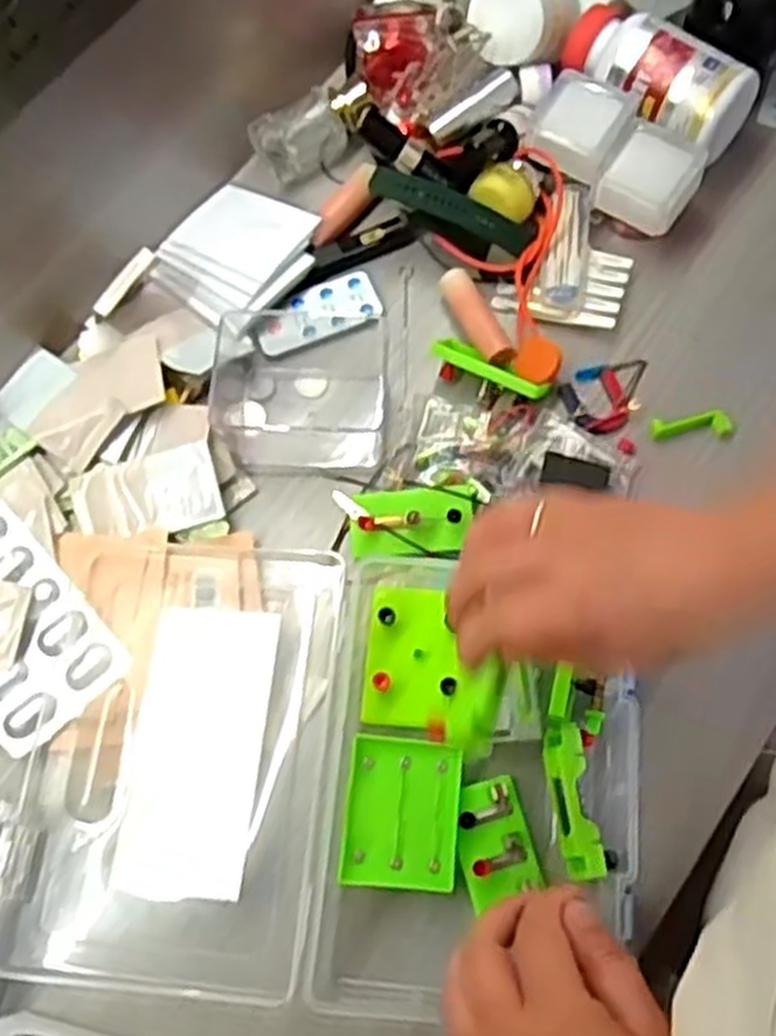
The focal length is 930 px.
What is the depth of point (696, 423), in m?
0.58
